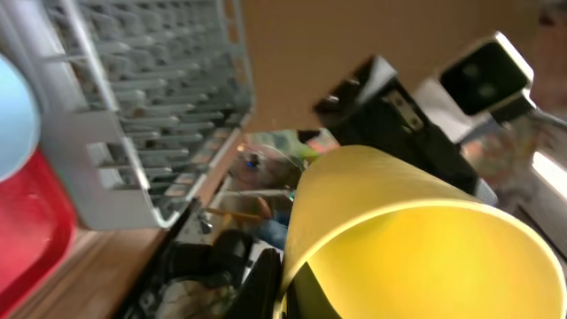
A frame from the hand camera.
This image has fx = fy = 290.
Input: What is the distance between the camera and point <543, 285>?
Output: 82 millimeters
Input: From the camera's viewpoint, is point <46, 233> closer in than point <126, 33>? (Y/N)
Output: Y
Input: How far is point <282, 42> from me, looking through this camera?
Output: 777 millimeters
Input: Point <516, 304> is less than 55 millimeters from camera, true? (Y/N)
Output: N
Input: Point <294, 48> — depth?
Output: 783 millimeters
